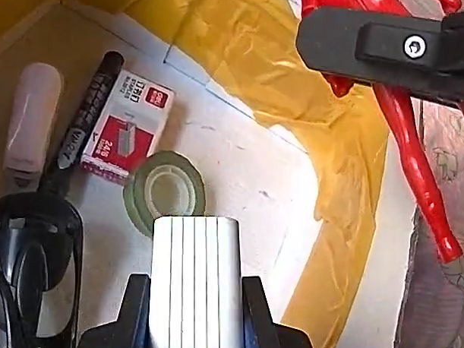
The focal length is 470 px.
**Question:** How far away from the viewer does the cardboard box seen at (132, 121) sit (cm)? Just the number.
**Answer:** 27.3

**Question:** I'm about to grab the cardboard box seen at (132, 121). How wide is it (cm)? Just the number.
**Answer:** 3.7

